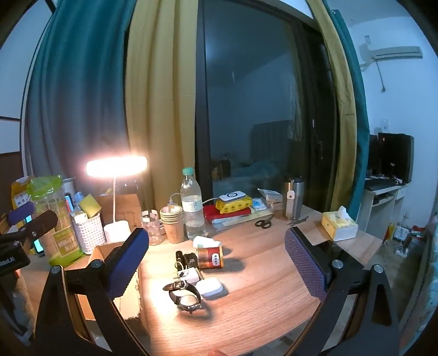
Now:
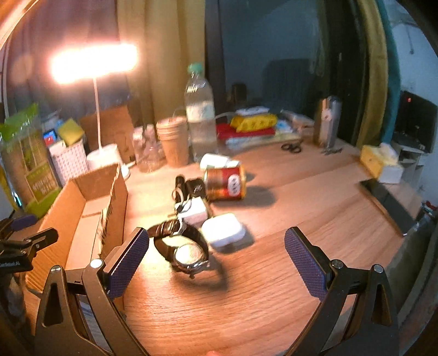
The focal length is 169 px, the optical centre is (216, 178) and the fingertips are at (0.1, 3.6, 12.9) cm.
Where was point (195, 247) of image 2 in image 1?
[192, 296]
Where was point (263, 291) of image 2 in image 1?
[233, 319]
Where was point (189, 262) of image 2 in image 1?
[189, 304]
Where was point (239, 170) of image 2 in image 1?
[219, 249]
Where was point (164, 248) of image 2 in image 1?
[174, 297]
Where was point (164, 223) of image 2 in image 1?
[175, 283]
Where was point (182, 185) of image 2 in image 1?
[181, 258]
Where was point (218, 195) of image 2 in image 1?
[205, 265]
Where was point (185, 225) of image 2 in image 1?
[187, 284]
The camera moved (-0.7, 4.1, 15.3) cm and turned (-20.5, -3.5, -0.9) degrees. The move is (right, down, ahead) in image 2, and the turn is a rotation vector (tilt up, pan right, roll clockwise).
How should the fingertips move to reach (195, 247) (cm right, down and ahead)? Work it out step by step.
In image 1: (192, 296)
Lens distortion: too large to triangulate
Depth ≈ 20.7 cm
Right of the camera ≈ -2.7 cm
Down from the camera ≈ 9.0 cm
Offset = (right, down, depth) - fingertips = (-2.7, 9.0, 20.7) - (0.1, 3.6, 12.9) = (-2.8, 5.4, 7.8) cm
Is that point where the fingertips would close? no
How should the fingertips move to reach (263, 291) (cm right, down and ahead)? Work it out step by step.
In image 1: (233, 319)
Lens distortion: too large to triangulate
Depth ≈ 14.9 cm
Right of the camera ≈ 5.2 cm
Down from the camera ≈ 12.3 cm
Offset = (right, down, depth) - fingertips = (5.2, 12.3, 14.9) - (0.1, 3.6, 12.9) = (5.1, 8.7, 2.0) cm
Is that point where the fingertips would close? no
